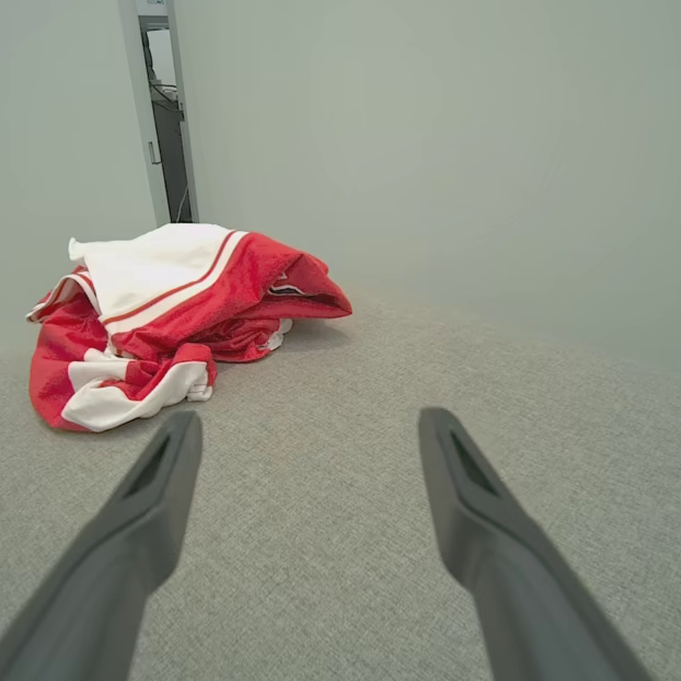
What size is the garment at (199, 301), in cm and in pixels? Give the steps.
Real size ≈ 22.7 cm
Endpoints: (35, 350), (324, 265)
Apparent size = √((324 − 35)² + (350 − 265)²) = 301 px
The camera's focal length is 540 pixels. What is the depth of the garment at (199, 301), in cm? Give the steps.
Distance from the camera = focal length × real size ÷ apparent size = 540 × 22.7 ÷ 301 = 40.7 cm
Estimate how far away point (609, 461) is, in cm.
29.6
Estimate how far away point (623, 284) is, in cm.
66.2
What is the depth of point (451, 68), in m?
0.71
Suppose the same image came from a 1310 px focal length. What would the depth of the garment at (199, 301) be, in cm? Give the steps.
Distance from the camera = focal length × real size ÷ apparent size = 1310 × 22.7 ÷ 301 = 98.8 cm
